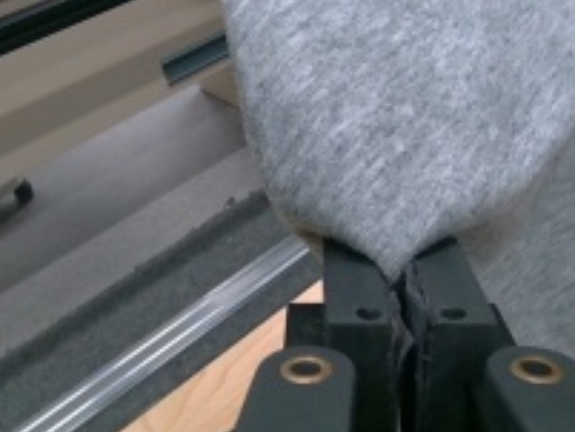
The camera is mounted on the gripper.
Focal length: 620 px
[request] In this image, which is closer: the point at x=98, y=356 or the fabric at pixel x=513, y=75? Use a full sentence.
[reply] The nearer to the camera, of the point at x=98, y=356 and the fabric at pixel x=513, y=75, is the fabric at pixel x=513, y=75.
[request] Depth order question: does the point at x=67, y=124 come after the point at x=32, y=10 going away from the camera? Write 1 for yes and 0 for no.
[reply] 1
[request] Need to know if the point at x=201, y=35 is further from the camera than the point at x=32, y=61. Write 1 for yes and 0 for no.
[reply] 1
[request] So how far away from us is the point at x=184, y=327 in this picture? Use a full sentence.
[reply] The point at x=184, y=327 lies at roughly 134 cm from the camera.
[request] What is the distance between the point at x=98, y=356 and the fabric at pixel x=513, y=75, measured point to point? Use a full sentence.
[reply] From the point at x=98, y=356 to the fabric at pixel x=513, y=75 it is 133 cm.
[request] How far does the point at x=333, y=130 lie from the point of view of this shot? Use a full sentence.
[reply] From the lens, the point at x=333, y=130 is about 10 cm away.
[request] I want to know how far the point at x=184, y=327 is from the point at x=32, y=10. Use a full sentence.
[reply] As the crow flies, the point at x=184, y=327 to the point at x=32, y=10 is 70 cm.
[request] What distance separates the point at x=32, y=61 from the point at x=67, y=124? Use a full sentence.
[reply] The point at x=67, y=124 lies at a distance from the point at x=32, y=61 of about 15 cm.
